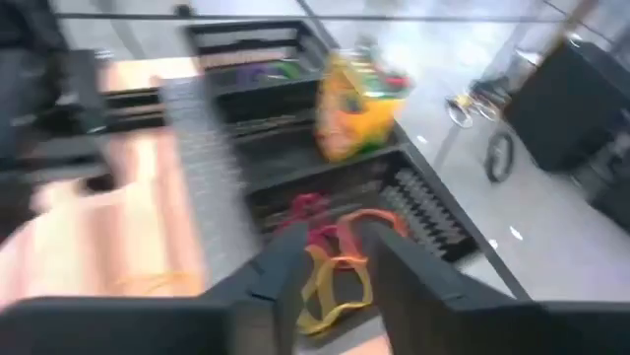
**Identify whether the crayon box at 356,108 is left or right of the gripper in the image.**
right

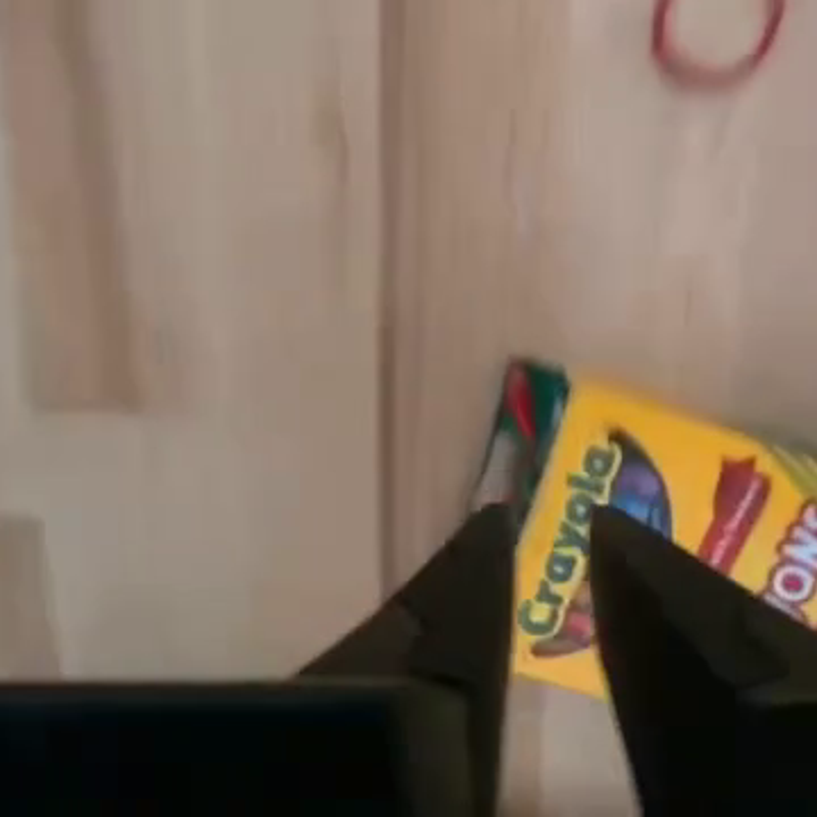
**Identify whether the crayon box at 720,545 is left or right of the gripper in the image.**
right

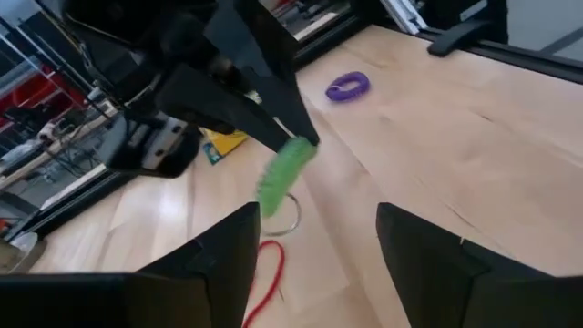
**Identify whether the coil at 284,173 is left or right of the gripper in the image.**
left

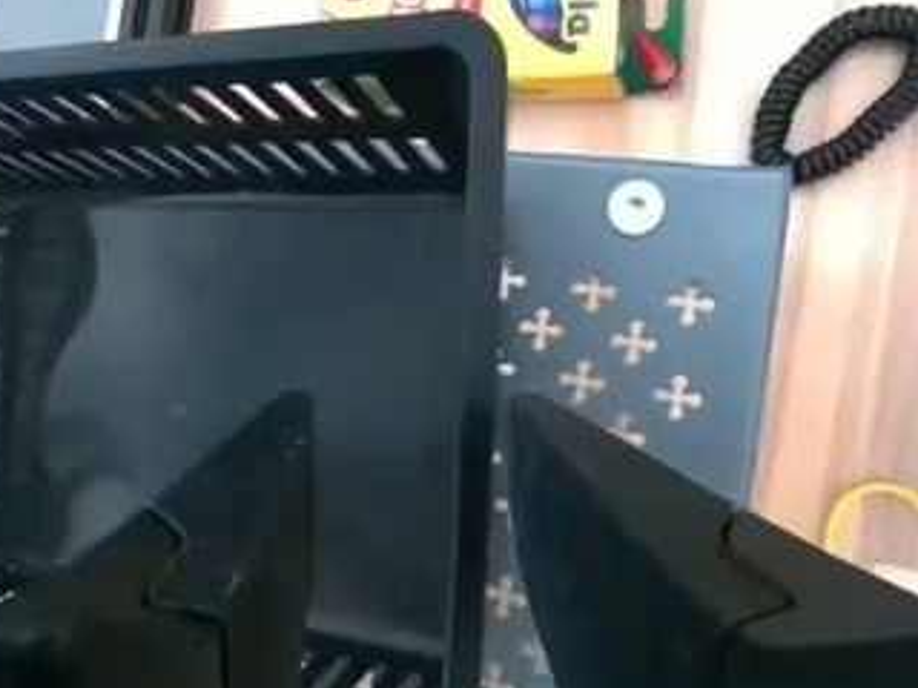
**Identify whether the black basket at 96,359 is left or right of the gripper in the image.**
left

